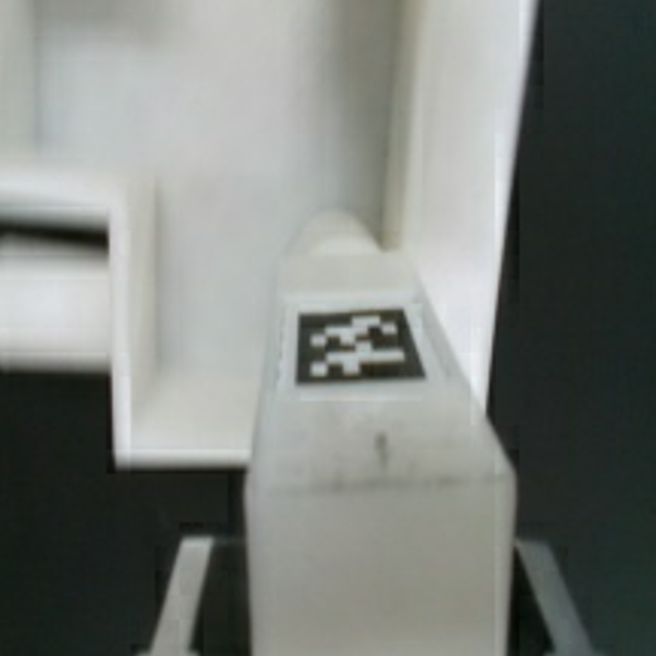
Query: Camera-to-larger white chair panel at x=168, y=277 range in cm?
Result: 14 centimetres.
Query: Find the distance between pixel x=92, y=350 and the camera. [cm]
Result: 12 centimetres.
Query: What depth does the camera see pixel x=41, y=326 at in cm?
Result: 12 centimetres.
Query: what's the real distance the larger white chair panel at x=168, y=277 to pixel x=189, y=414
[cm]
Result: 3 centimetres.
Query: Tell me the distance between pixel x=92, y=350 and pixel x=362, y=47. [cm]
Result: 8 centimetres.
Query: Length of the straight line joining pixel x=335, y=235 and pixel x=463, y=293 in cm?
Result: 3 centimetres.
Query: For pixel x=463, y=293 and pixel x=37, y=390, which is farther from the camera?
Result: Pixel x=37, y=390.
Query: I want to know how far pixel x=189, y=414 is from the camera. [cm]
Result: 13 centimetres.
